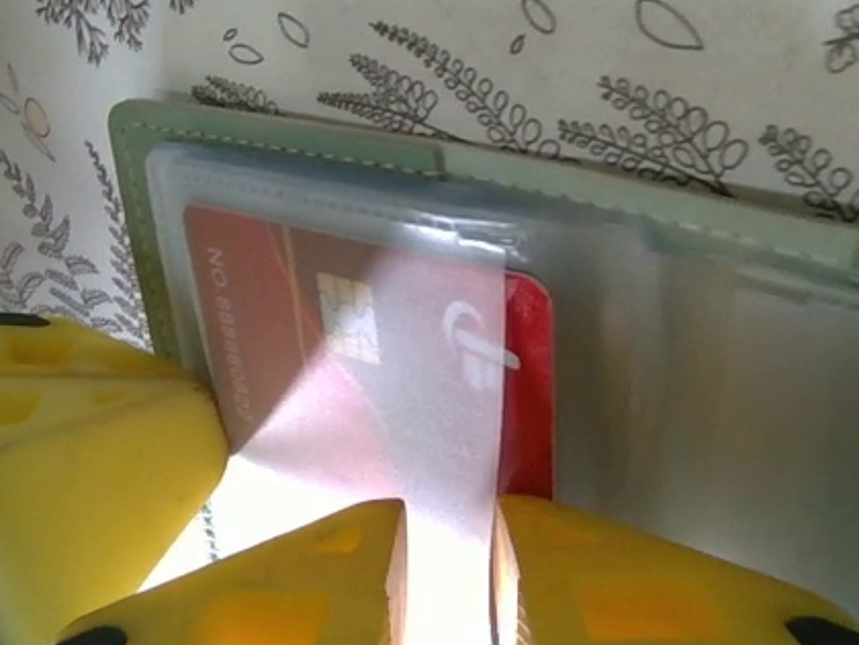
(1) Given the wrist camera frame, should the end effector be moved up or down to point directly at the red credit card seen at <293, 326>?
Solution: Up.
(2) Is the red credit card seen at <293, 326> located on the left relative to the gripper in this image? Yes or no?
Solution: Yes.
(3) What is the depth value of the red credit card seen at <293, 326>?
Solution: 10.1cm.
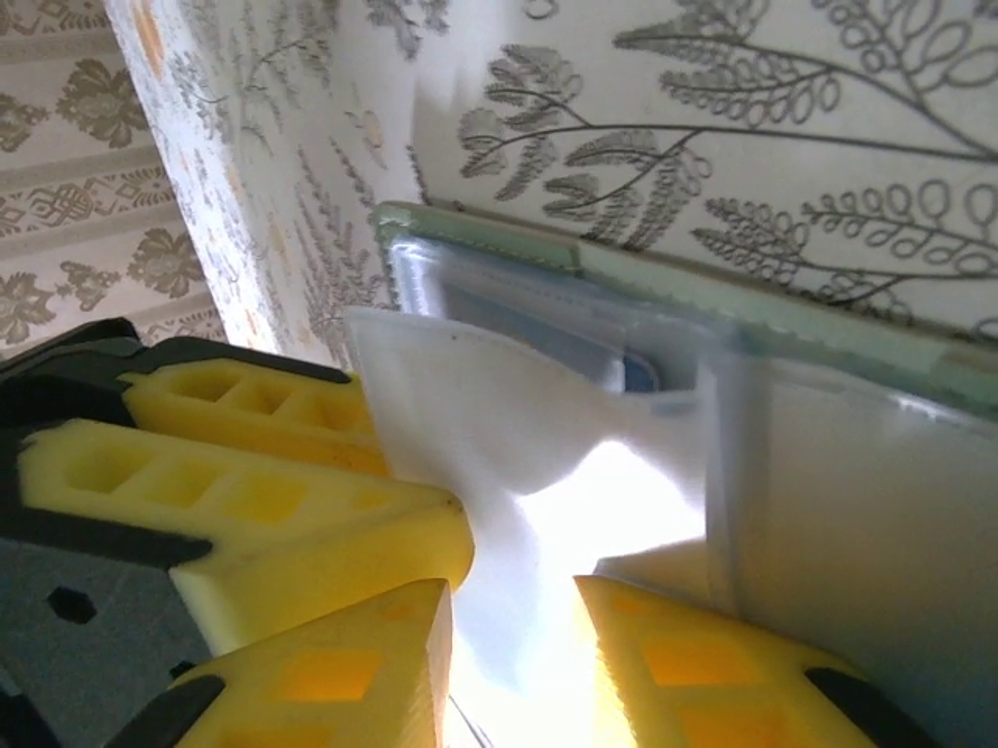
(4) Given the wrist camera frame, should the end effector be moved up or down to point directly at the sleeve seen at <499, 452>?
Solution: Up.
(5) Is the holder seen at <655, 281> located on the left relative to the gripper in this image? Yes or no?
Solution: No.
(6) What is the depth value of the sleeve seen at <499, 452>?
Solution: 9.2cm.
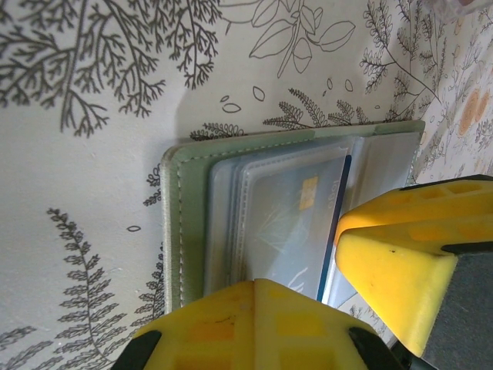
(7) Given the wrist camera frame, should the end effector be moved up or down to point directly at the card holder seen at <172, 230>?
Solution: Up.
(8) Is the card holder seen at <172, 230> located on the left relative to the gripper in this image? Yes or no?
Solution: Yes.
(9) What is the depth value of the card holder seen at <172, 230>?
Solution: 7.7cm.
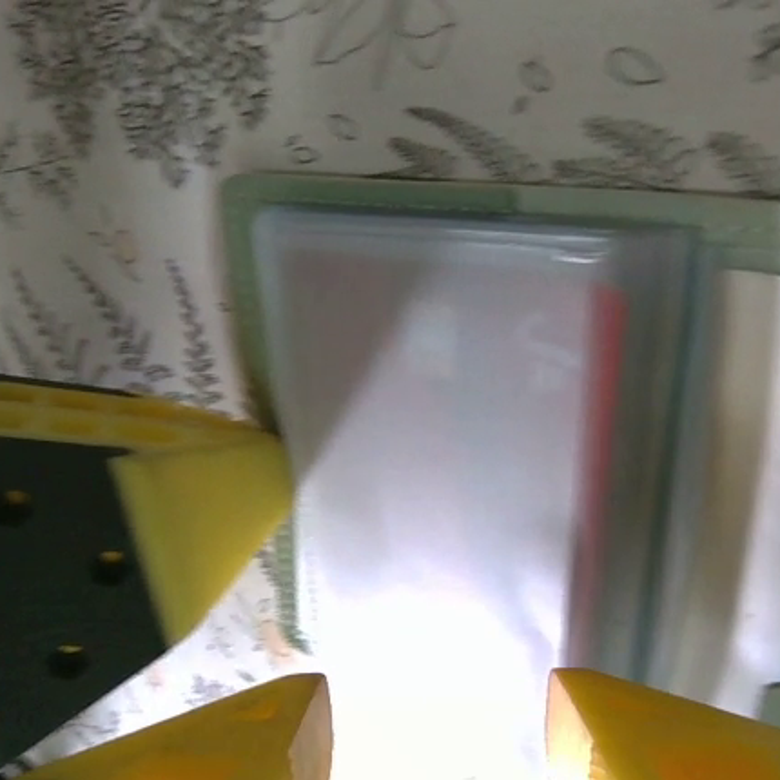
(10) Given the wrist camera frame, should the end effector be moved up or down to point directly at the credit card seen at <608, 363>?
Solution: Up.
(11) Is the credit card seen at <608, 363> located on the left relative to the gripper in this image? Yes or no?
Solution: No.
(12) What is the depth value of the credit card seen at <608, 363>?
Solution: 9.0cm.
